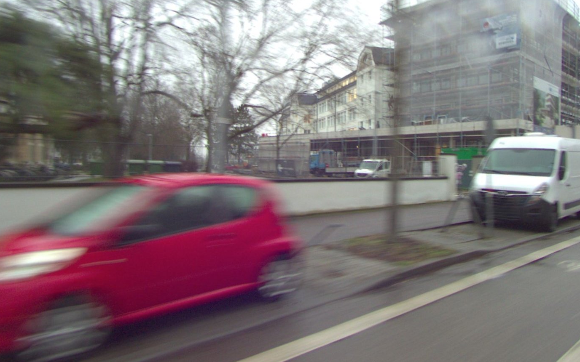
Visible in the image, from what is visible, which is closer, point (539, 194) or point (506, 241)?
point (506, 241)

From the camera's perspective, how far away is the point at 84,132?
36.2 ft

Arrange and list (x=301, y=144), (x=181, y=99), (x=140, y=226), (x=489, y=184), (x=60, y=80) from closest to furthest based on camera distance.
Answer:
(x=140, y=226)
(x=489, y=184)
(x=60, y=80)
(x=181, y=99)
(x=301, y=144)

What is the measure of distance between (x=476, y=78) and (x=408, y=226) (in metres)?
47.8

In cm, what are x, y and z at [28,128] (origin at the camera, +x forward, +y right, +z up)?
(1056, -675, 131)

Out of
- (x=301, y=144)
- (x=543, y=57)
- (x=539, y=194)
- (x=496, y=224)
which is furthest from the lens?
(x=301, y=144)

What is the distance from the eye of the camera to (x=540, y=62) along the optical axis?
45.2 metres

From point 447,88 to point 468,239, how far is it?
44845 millimetres

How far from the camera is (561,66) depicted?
49.6 metres

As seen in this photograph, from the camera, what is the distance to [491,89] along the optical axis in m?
44.2

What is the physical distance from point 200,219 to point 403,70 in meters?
4.69

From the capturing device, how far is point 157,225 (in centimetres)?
524

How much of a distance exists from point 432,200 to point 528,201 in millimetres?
5733

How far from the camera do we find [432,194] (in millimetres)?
16173

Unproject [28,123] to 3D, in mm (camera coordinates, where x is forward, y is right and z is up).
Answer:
(10571, -6757, 1428)

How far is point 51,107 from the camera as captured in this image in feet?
29.4

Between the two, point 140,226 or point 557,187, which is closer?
point 140,226

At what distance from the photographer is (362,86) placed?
22812 millimetres

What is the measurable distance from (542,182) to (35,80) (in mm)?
12634

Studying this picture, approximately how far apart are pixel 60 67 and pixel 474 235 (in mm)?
12442

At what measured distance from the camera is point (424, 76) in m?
50.1

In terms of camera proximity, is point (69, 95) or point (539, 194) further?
point (69, 95)

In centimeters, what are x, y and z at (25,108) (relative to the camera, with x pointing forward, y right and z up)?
(966, -625, 165)
